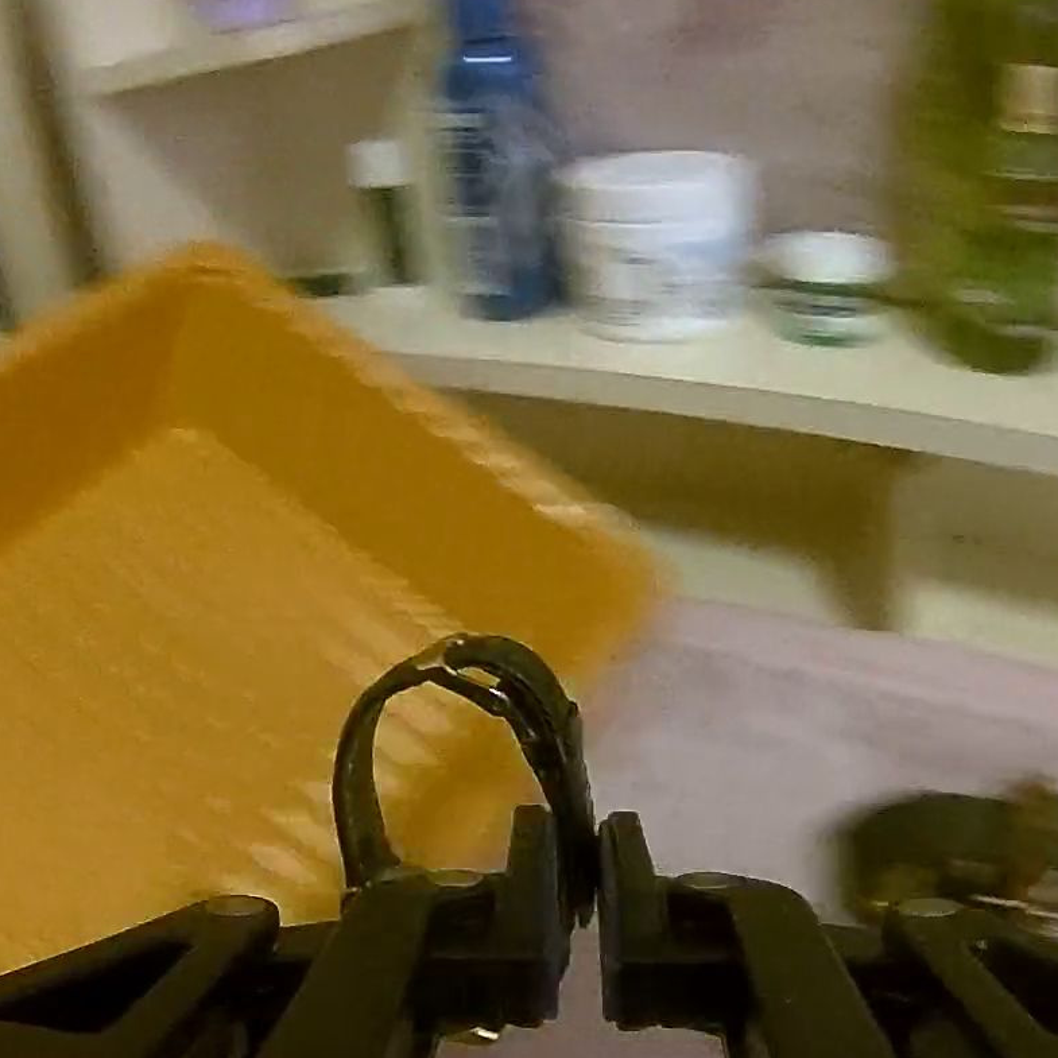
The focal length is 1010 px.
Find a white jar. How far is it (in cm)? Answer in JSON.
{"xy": [661, 229], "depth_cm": 32.3}
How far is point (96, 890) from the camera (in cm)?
25.6
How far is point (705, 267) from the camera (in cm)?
33.1
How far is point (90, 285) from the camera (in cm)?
56.1
